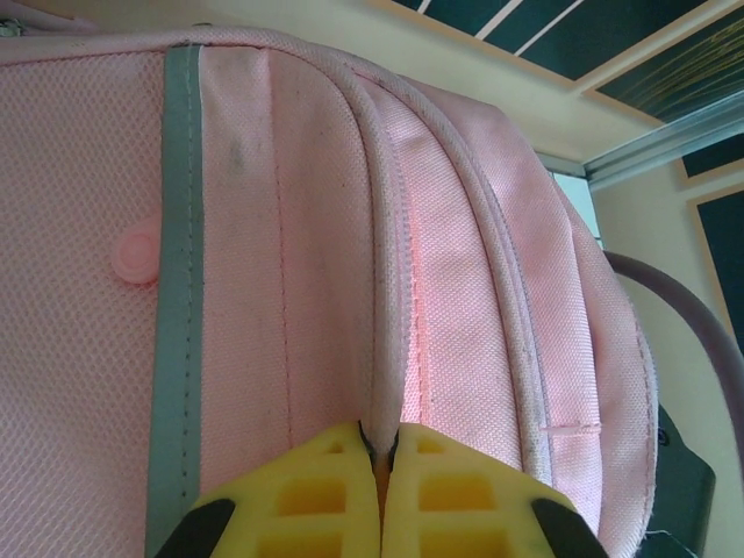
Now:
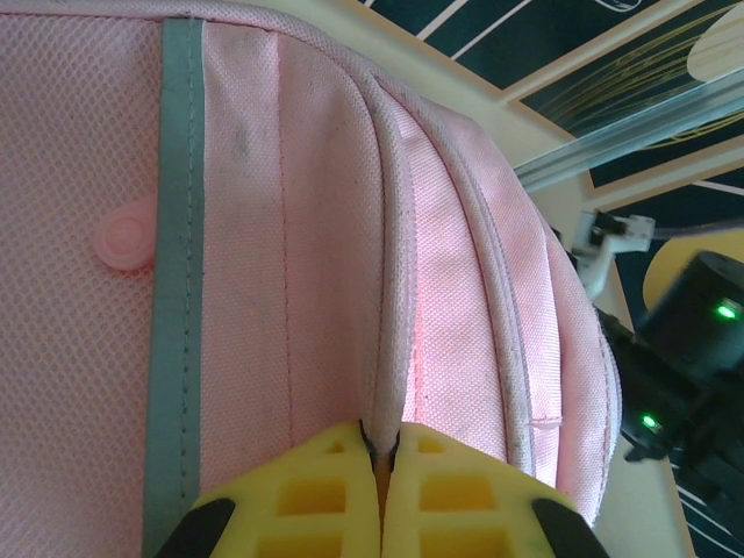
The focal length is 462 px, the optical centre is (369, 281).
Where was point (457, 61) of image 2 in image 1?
[521, 56]
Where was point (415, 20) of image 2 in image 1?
[472, 20]
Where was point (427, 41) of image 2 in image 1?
[486, 40]
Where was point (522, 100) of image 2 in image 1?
[599, 89]
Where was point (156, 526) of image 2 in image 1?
moved
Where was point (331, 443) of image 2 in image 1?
on the gripper
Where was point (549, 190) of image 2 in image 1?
[633, 181]
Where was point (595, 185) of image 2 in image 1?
[690, 174]
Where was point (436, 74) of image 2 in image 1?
[499, 72]
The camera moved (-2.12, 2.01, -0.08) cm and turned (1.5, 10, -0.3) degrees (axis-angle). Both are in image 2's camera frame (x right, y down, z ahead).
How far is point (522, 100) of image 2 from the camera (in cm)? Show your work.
Same point in image 1: (599, 89)
Lens distortion: small
Corrected for the turn = (599, 89) rotated by (-1.5, -10, 0.3) degrees = (505, 116)
Parallax in x = 505 - 522 = -17 px
Pixels from centre = 505 - 369 = 136 px
Depth = (focal length · move right - pixels from centre · move ahead) / parallax = (462 · (-2.12) - 136 · (-0.08)) / (-17) = (-979.44 - (-10.88)) / (-17) = -968.56 / (-17) = 57.0 cm
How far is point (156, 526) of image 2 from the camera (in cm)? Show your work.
Same point in image 1: it moved, so can't triangulate
Depth ≈ 8.7 cm
